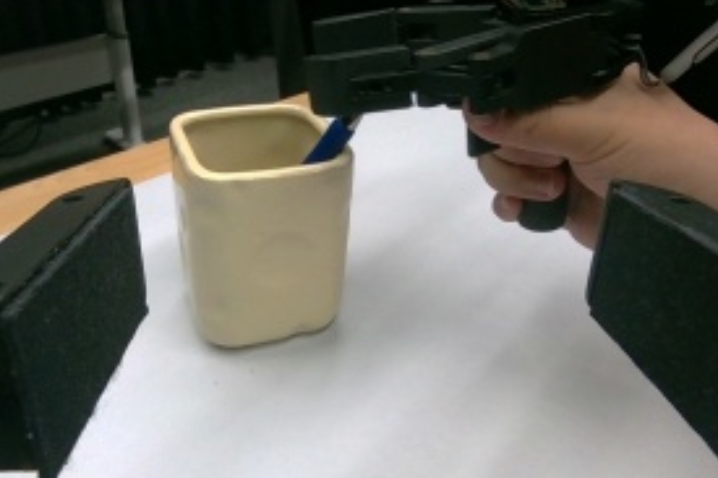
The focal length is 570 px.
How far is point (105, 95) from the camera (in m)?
2.23
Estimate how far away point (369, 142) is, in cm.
54.8
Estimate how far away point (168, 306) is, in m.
0.34
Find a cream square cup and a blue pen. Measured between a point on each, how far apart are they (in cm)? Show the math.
Cream square cup: pixel (262, 205), depth ≈ 25.5 cm
Blue pen: pixel (327, 150), depth ≈ 27.1 cm
Gap in the image plane ≈ 4.0 cm
Depth gap = 27.1 - 25.5 = 1.6 cm
Total distance = sqrt(gap in the image plane^2 + depth gap^2) = sqrt(4.0^2 + 1.6^2) = 4.3 cm
